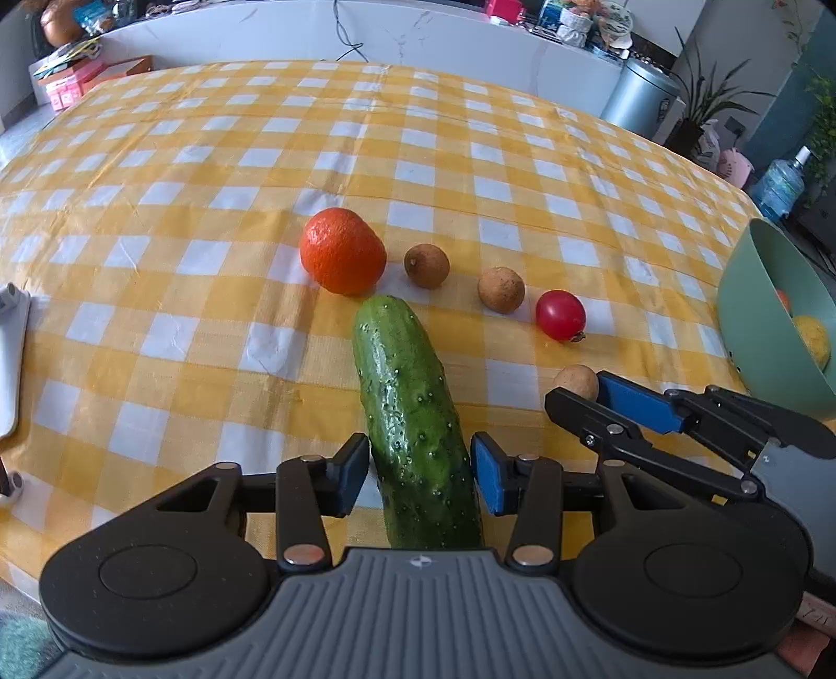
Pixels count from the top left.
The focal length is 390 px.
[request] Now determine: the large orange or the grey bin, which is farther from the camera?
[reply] For the large orange versus the grey bin, the deeper object is the grey bin.
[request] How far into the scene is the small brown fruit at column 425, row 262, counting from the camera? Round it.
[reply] From the lens, the small brown fruit at column 425, row 262 is about 21 cm away.
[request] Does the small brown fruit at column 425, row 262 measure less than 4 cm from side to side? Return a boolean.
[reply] True
